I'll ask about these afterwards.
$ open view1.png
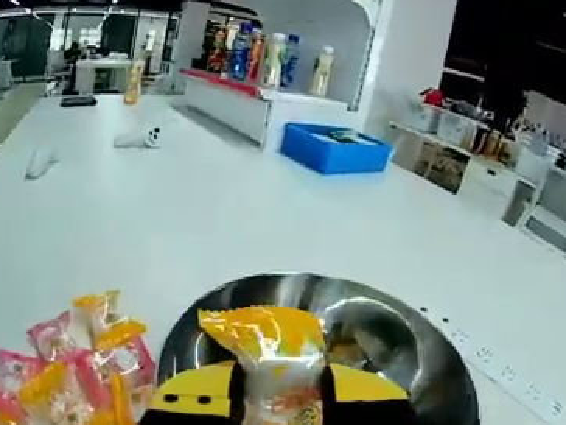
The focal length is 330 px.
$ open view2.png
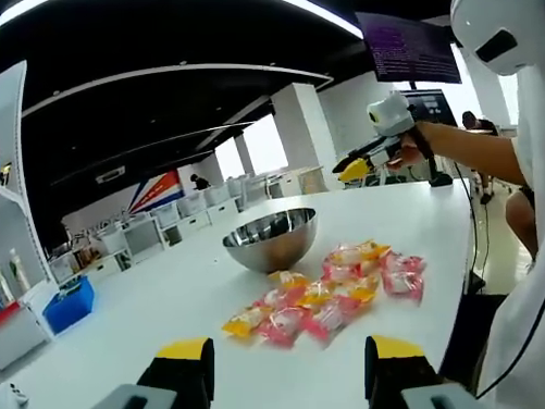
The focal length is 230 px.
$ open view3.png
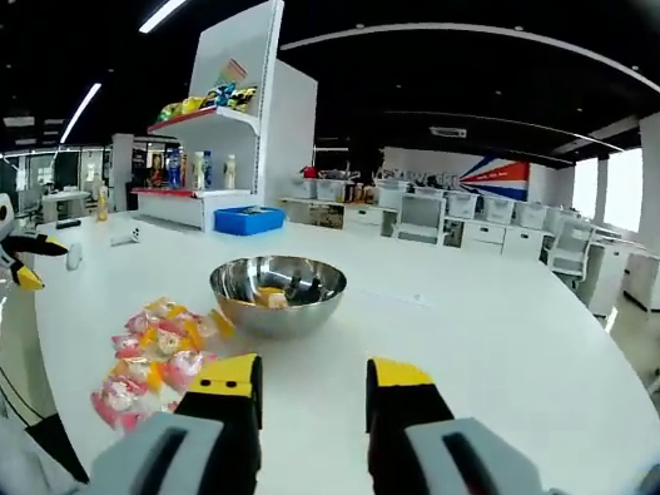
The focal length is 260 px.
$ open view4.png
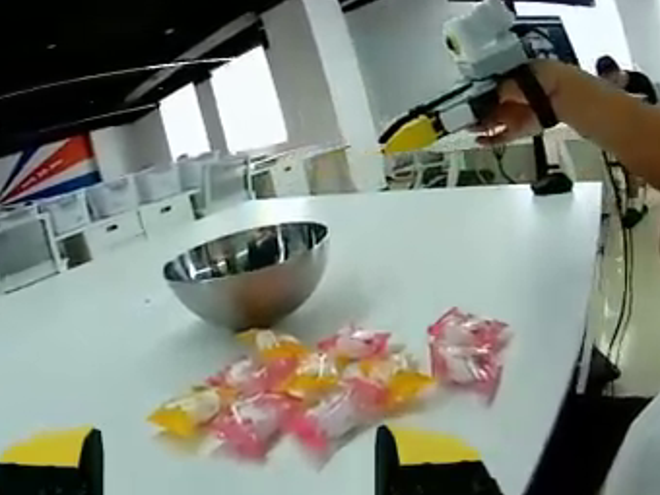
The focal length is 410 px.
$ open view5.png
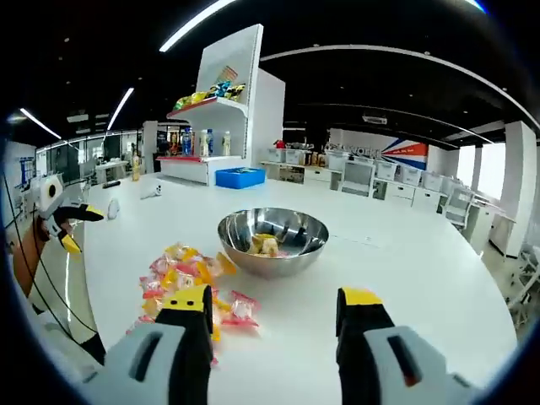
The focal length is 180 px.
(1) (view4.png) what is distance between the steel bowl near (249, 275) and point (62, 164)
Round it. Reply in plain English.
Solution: The real-world distance between the steel bowl near (249, 275) and point (62, 164) is approximately 6.5 metres.
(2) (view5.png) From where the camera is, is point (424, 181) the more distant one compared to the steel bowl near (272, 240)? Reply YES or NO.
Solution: YES.
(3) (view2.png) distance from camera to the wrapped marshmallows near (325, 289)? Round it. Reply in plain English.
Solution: The distance from the camera to the wrapped marshmallows near (325, 289) comes out to 0.3 metres.
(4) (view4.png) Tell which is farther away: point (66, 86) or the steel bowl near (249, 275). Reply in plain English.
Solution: Looking at point (66, 86) and the steel bowl near (249, 275), the one further back is point (66, 86).
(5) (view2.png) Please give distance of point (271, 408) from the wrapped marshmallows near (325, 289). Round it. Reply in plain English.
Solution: Straight-line distance, point (271, 408) to the wrapped marshmallows near (325, 289): 0.2 metres.
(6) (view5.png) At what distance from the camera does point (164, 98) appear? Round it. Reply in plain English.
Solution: In camera coordinates, point (164, 98) has a depth of 3.6 metres.
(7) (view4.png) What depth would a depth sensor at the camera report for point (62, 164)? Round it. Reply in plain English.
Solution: The z-distance from the camera to point (62, 164) is 5.3 metres.
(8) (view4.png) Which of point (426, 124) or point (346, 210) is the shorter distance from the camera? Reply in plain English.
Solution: Of point (426, 124) and point (346, 210), the shallower in depth is point (426, 124).
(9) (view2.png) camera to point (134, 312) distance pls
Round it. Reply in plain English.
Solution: Point (134, 312) appears at a camera distance of 0.4 metres.
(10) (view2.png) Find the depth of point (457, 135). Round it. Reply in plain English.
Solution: The estimated depth of point (457, 135) from the camera is 0.3 metres.
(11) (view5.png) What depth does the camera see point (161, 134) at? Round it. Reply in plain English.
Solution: From the lens, point (161, 134) is about 5.8 metres away.
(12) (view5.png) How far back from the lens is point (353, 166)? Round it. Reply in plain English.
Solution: The distance from the camera to point (353, 166) is 2.2 metres.
